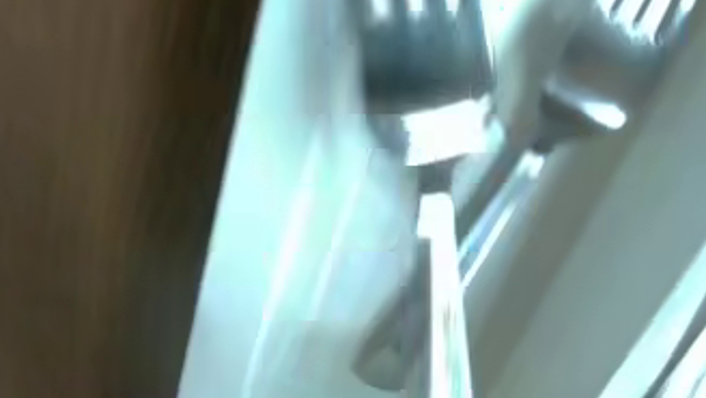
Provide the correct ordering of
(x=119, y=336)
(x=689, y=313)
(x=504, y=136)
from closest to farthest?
(x=504, y=136) < (x=689, y=313) < (x=119, y=336)

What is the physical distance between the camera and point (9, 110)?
0.766ft

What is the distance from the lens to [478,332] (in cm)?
24.2

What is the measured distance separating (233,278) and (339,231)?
0.170 ft

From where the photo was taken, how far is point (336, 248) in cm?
23.9

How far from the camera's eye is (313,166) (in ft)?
0.565

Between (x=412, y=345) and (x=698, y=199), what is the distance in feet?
0.382

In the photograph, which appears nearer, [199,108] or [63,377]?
[199,108]

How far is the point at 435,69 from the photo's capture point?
153 mm

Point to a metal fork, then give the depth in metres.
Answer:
(422, 33), 0.149 metres

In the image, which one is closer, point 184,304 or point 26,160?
point 26,160

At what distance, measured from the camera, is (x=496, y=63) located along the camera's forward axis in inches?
7.64

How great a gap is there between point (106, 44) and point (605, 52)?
14.5 cm

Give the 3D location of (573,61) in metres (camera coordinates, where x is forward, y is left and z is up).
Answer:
(0.185, -0.059, 0.037)

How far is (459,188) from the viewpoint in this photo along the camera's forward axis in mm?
217

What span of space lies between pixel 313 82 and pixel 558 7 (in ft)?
0.241

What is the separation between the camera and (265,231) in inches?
7.17

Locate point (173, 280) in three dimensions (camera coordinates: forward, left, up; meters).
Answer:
(0.259, 0.065, -0.030)
